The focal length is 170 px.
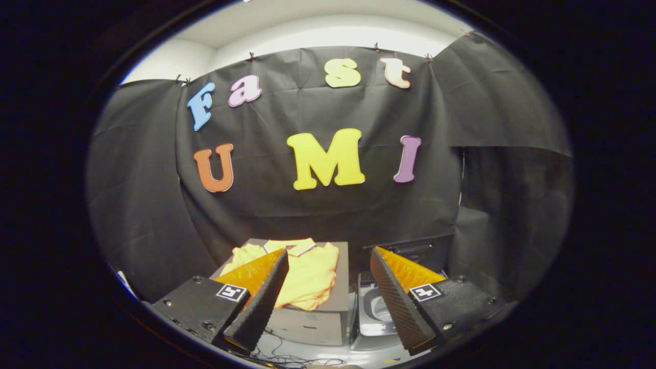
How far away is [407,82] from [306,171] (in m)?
0.83

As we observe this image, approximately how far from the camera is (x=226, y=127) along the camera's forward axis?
2.366 ft

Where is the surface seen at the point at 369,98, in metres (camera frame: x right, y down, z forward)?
(0.191, -0.526, 0.731)

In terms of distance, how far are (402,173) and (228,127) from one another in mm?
1013

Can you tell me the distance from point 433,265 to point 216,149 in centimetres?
127.7

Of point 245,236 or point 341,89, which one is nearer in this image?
point 341,89

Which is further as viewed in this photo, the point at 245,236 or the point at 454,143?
the point at 245,236

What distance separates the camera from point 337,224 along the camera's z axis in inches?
35.47

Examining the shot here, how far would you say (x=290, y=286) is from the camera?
11.72 inches

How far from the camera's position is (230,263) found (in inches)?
15.00

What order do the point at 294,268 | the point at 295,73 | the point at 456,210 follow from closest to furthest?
the point at 294,268 < the point at 295,73 < the point at 456,210

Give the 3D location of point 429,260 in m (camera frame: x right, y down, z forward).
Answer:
(0.385, 0.335, 0.507)

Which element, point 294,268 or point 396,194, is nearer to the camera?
point 294,268

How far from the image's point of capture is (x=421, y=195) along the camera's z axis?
0.88m

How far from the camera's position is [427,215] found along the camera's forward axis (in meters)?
0.88

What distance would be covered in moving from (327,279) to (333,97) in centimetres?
86.4

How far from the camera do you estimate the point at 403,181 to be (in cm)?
86.3

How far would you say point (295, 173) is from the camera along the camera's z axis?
80.4 cm

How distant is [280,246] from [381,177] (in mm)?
618

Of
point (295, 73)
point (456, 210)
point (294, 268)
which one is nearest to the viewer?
point (294, 268)

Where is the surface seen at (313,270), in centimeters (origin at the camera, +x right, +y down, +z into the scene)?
(-4.7, 23.7, 35.4)

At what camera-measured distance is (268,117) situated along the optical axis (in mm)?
725

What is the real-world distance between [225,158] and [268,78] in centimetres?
56.6
